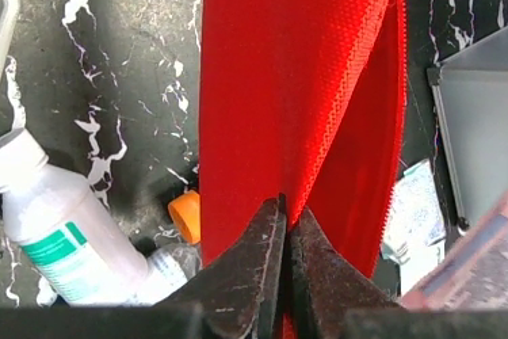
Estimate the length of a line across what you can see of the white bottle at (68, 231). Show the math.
Actual size ~ 4.2 cm
Edges: (37, 266), (97, 200)
Apparent size = sqrt((97 - 37)**2 + (266 - 200)**2) = 89 px
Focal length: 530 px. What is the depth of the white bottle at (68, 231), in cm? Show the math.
Depth = focal length * actual size / apparent size = 530 * 4.2 / 89 = 25.0 cm
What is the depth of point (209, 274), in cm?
9.1
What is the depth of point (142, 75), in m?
0.308
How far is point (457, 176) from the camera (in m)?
0.465
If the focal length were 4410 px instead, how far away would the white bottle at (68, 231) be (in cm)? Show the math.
Depth = focal length * actual size / apparent size = 4410 * 4.2 / 89 = 208.1 cm
